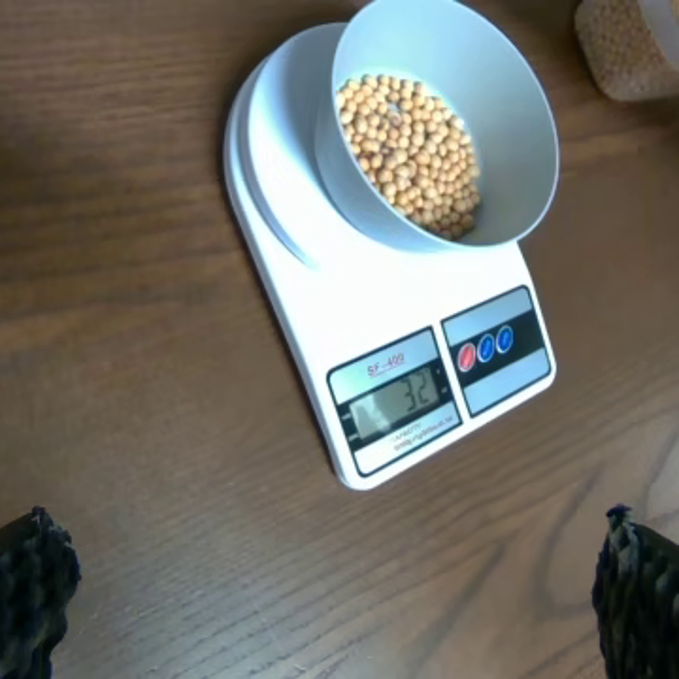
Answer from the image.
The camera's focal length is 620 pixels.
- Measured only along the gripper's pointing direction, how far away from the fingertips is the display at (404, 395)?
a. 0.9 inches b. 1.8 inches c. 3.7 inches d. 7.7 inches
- d. 7.7 inches
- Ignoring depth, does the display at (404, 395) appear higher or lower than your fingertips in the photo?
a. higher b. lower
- a. higher
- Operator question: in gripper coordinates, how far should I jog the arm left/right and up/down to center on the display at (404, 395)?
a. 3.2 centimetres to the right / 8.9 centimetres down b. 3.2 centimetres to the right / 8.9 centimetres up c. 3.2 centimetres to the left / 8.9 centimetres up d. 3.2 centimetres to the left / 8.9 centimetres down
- a. 3.2 centimetres to the right / 8.9 centimetres down
